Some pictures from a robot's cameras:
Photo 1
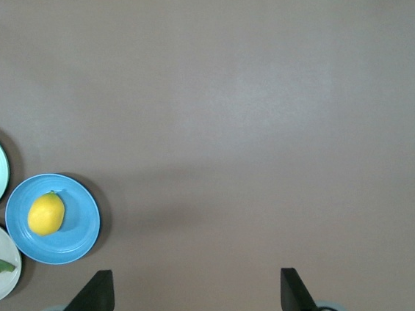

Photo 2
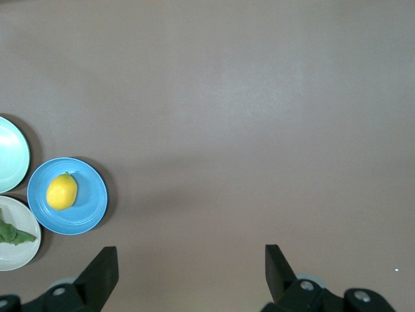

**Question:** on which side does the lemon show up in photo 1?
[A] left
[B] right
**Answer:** A

